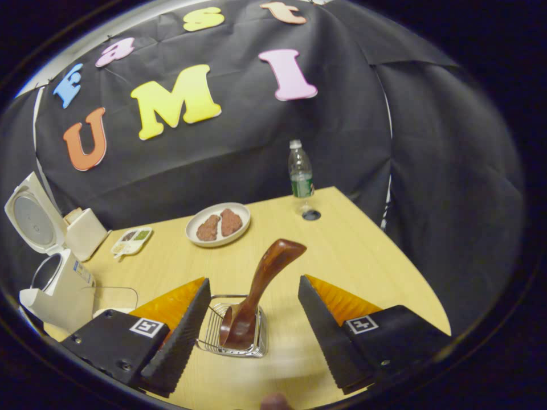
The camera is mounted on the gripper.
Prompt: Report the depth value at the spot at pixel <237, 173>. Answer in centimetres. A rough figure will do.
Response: 68

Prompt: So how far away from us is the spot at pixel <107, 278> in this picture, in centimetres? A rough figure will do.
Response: 33

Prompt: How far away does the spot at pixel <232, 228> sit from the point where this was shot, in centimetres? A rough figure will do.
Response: 49

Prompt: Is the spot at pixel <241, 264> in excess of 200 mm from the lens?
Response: yes

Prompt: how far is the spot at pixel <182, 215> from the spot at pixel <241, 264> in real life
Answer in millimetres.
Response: 474

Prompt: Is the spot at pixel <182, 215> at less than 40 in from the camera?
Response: yes

